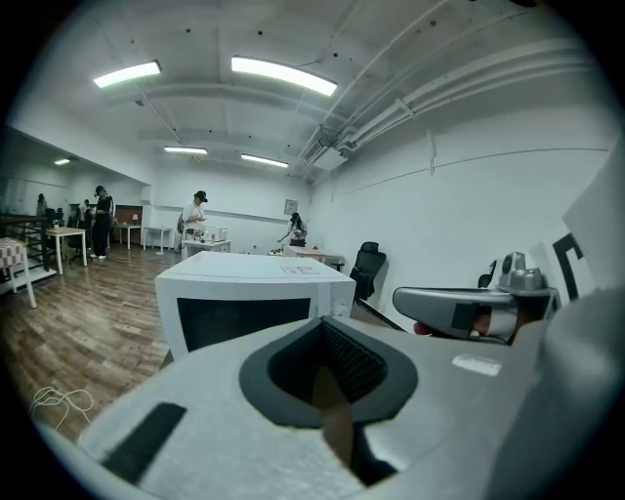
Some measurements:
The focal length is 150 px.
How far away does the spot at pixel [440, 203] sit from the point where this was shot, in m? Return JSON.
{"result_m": 1.349}
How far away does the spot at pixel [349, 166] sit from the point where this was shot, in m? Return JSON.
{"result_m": 3.110}
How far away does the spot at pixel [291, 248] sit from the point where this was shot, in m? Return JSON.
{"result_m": 2.997}
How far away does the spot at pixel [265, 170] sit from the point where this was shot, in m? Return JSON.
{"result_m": 4.504}
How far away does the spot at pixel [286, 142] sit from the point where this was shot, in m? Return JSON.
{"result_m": 3.257}
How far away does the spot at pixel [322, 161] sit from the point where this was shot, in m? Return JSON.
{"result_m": 3.191}
